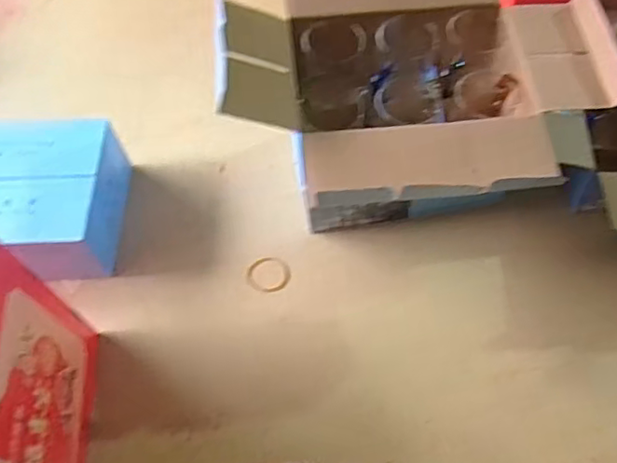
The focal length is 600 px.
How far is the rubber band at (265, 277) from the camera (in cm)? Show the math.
Edge pixels: (245, 275), (291, 275)
True size ≈ 6.6 cm
Size in the image = 291 - 245 = 46 px
Depth = focal length × true size / size in the image = 600 × 6.6 / 46 = 86.1 cm
